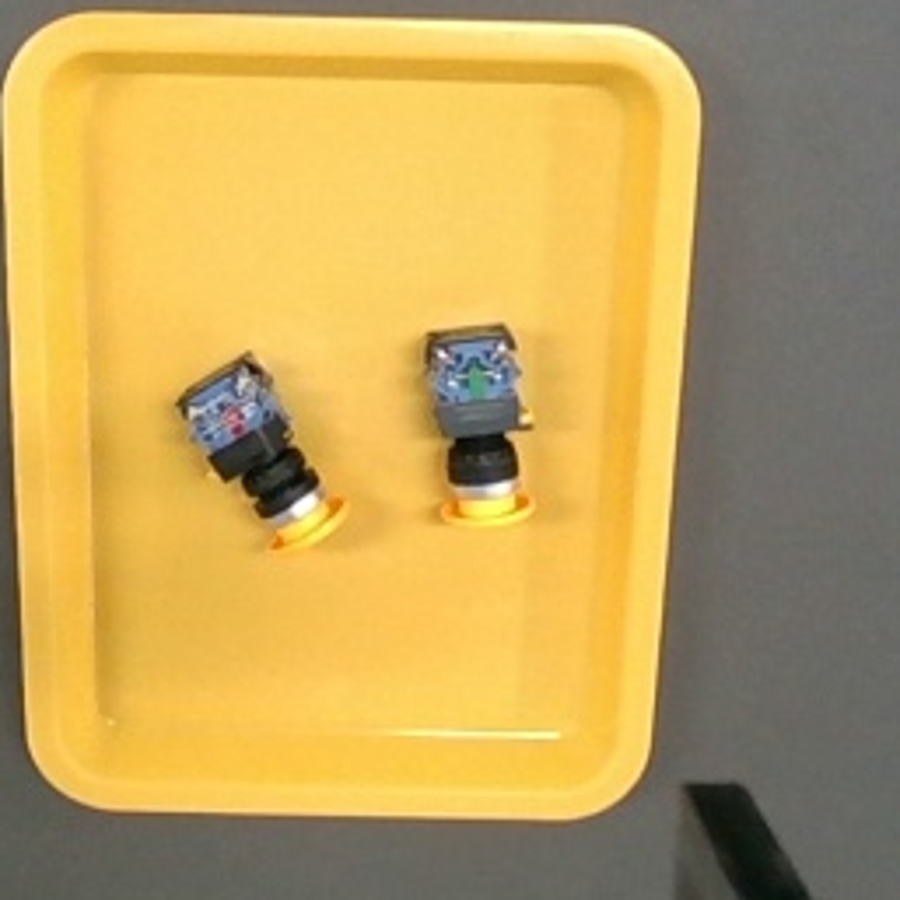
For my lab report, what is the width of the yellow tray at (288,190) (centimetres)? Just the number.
26
